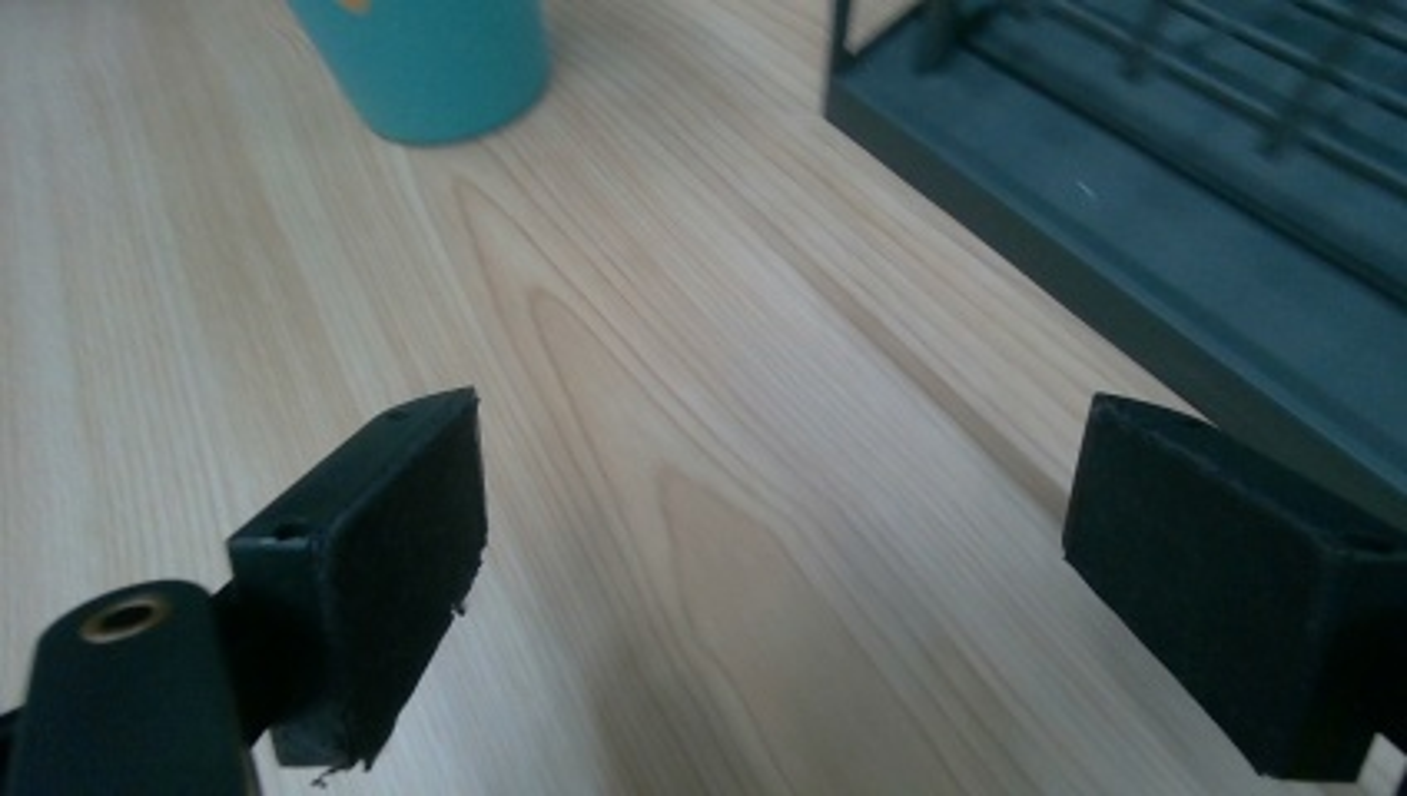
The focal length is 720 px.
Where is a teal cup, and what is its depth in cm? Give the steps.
Position in the image: (436, 61)
Edges: (333, 72), (545, 72)
Apparent span = 545 - 333 = 212 px
Actual span ~ 5.6 cm
Distance = focal length * actual span / apparent span = 720 * 5.6 / 212 = 19.0 cm
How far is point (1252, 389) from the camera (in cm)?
13.1
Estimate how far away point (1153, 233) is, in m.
0.148
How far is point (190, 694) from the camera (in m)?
0.050
